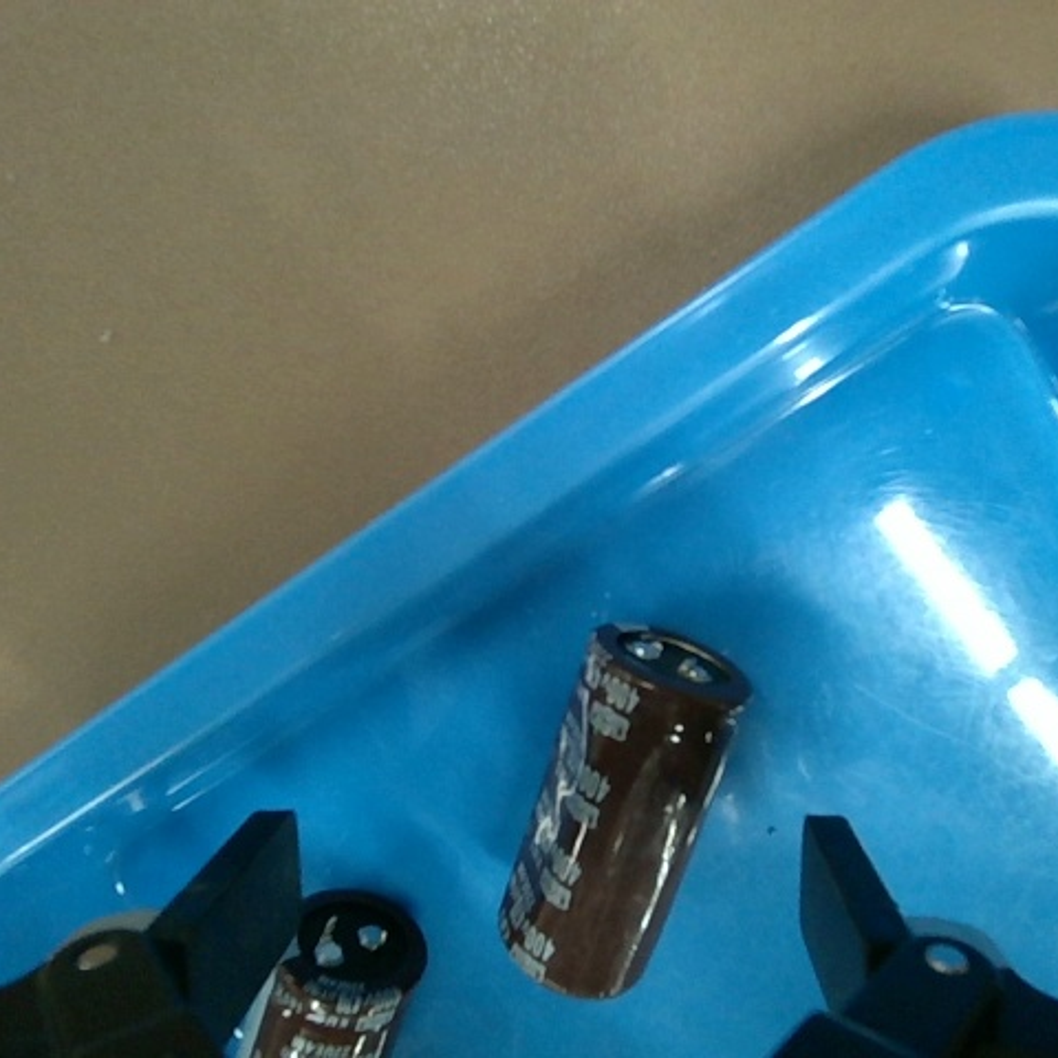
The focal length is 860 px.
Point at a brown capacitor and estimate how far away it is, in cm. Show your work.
Pixel: (624, 812)
Opposite edges: (560, 990), (680, 637)
Span in pixels = sqrt((680 - 560)^2 + (990 - 637)^2) = 373 px
Actual span ≈ 6.5 cm
Depth = focal length * actual span / span in pixels = 860 * 6.5 / 373 = 15.0 cm
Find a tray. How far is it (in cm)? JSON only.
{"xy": [554, 474], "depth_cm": 13.0}
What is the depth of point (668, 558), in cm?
16.1
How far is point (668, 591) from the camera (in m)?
0.162
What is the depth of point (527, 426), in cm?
12.9
